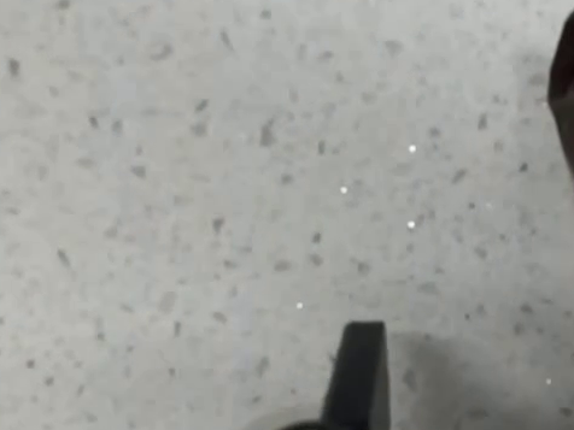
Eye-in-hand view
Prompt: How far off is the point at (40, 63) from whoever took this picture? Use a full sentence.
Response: The point at (40, 63) has a depth from the camera of 17.4cm.

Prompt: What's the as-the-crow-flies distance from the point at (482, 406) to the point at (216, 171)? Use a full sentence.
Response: The vector from the point at (482, 406) to the point at (216, 171) has a length of 6.9cm.

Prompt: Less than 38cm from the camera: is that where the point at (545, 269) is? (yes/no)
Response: Yes.

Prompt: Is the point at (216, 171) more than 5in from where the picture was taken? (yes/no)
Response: Yes.

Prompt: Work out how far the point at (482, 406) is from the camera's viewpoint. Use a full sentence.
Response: Relative to the camera, the point at (482, 406) sits at a depth of 17.1cm.

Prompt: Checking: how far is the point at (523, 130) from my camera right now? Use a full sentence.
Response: The z-distance from the camera to the point at (523, 130) is 16.2cm.

